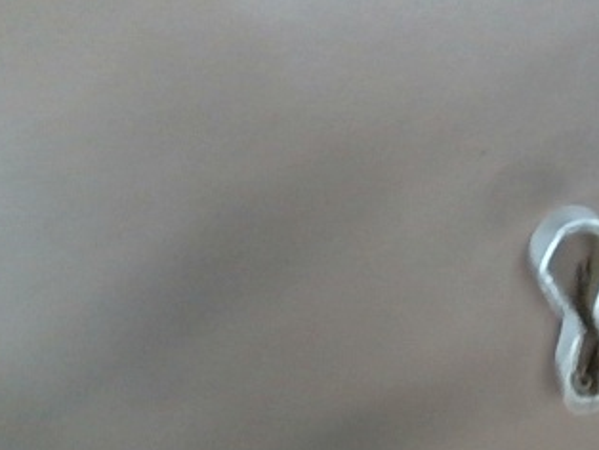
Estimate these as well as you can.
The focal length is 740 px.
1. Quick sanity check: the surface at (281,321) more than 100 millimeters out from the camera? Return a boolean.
True
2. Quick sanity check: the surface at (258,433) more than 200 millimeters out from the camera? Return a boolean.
True
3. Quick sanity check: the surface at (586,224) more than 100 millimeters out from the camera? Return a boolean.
True
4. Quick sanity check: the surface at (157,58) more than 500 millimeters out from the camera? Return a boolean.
False
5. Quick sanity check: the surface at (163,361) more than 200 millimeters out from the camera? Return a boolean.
True
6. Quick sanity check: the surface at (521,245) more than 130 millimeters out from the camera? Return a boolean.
True
